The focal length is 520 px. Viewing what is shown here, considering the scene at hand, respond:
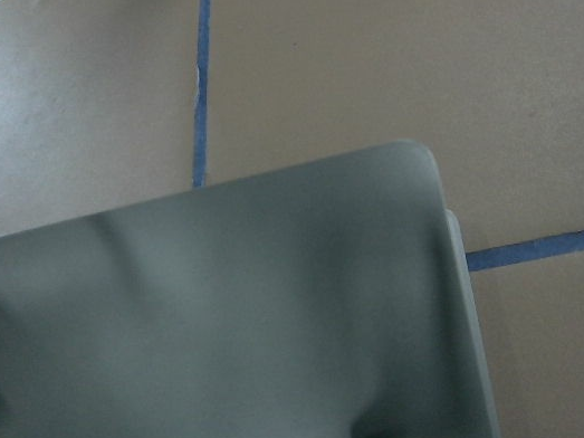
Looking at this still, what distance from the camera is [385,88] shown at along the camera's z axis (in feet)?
1.036

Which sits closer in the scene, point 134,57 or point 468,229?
point 468,229

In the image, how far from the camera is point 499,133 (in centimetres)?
27.4

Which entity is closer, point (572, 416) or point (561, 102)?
point (572, 416)

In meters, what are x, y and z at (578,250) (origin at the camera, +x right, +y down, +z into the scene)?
(0.132, 0.015, 0.233)

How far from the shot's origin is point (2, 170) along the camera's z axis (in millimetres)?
429

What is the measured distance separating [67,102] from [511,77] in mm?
345

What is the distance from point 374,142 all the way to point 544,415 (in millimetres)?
166

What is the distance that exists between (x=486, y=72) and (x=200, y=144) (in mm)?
188

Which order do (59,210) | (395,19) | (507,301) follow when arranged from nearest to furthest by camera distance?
1. (507,301)
2. (395,19)
3. (59,210)

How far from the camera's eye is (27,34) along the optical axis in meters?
0.511

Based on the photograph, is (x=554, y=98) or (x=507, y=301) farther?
(x=554, y=98)

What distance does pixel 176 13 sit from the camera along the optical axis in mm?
433

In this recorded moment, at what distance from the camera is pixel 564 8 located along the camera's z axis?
0.958 ft

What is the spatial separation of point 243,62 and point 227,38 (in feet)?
0.108

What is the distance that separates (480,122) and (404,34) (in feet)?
0.286

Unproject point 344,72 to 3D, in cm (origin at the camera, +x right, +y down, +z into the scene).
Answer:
(3.4, -9.5, 33.4)

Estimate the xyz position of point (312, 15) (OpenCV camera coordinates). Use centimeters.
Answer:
(1.4, -14.6, 37.0)

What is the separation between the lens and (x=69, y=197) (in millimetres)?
383

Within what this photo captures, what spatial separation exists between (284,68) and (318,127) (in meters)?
0.062

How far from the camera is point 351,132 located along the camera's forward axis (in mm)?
311

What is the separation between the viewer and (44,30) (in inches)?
19.79

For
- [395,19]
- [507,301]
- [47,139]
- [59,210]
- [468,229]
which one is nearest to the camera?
[507,301]
